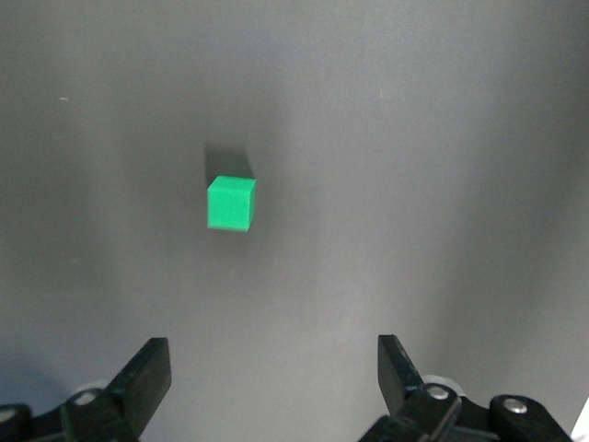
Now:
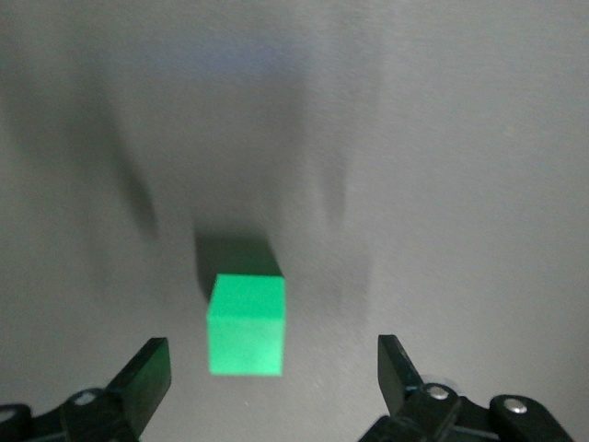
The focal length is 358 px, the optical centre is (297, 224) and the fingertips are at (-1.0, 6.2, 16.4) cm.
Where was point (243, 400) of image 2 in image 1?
[229, 267]
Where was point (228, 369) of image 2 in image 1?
[218, 224]
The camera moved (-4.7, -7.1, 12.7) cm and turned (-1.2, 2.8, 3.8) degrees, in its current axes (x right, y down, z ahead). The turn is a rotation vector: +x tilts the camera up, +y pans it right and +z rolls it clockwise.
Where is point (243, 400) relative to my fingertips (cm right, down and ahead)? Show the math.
Same point in image 1: (229, 267)
Lens distortion: small
Without the rotation = (229, 267) rotated by (1.2, -2.8, -3.8) degrees = (214, 265)
Shift in y = 265 − 400 = -135 px
Pixels from centre = 265 − 224 = 41 px
Depth = (focal length × move down − pixels from centre × move ahead) / shift = (358 × (-7.1) − 41 × 12.7) / (-135) = (-2541.8 − 520.7) / (-135) = -3062.5 / (-135) = 22.7 cm
Right of the camera = (x − centre x) × depth / focal length = (243 − 297) × 22.7 / 358 = -3.4 cm
Down from the camera = (y − centre y) × depth / focal length = (400 − 224) × 22.7 / 358 = 11.2 cm
From the fingertips = (right, down, depth) − fingertips = (-3.4, 11.2, 22.7) − (-1.0, 6.2, 16.4) = (-2.4, 5.0, 6.3) cm
Would the fingertips close on that exact spot? no
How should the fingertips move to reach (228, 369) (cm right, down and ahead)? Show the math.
Same point in image 1: (218, 224)
Lens distortion: small
Without the rotation = (218, 224) rotated by (1.2, -2.8, -3.8) degrees = (199, 222)
Shift in y = 222 − 369 = -147 px
Pixels from centre = 222 − 224 = -2 px
Depth = (focal length × move down − pixels from centre × move ahead) / shift = (358 × (-7.1) − (-2) × 12.7) / (-147) = (-2541.8 − (-25.4)) / (-147) = -2516.4 / (-147) = 17.1 cm
Right of the camera = (x − centre x) × depth / focal length = (228 − 297) × 17.1 / 358 = -3.3 cm
Down from the camera = (y − centre y) × depth / focal length = (369 − 224) × 17.1 / 358 = 6.9 cm
From the fingertips = (right, down, depth) − fingertips = (-3.3, 6.9, 17.1) − (-1.0, 6.2, 16.4) = (-2.3, 0.7, 0.7) cm
Would the fingertips close on that exact spot? maybe
